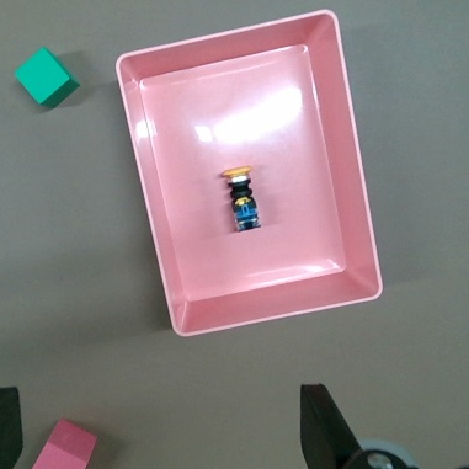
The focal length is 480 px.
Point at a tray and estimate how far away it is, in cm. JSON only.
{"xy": [227, 37], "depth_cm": 51.4}
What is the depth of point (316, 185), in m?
0.609
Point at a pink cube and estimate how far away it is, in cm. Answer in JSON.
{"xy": [63, 458], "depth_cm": 60.9}
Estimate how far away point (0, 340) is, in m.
0.650
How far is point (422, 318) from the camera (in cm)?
62.8
